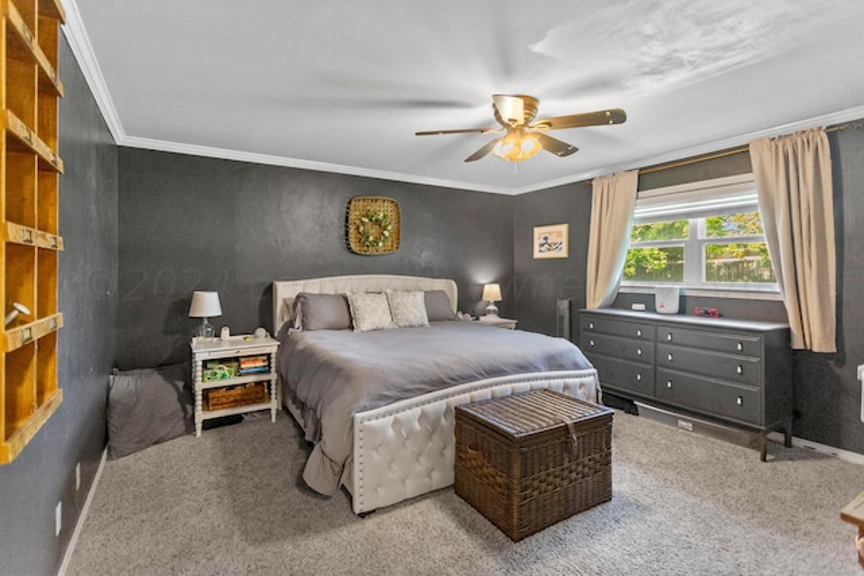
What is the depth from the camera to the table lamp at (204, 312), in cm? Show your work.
Opposite edges: (204, 290), (204, 337)
True size across the view ≈ 39.3 cm
Size in the image = 337 − 290 = 47 px
Focal length ≈ 430 px
Distance = focal length × true size ÷ size in the image = 430 × 39.3 ÷ 47 = 359.6 cm
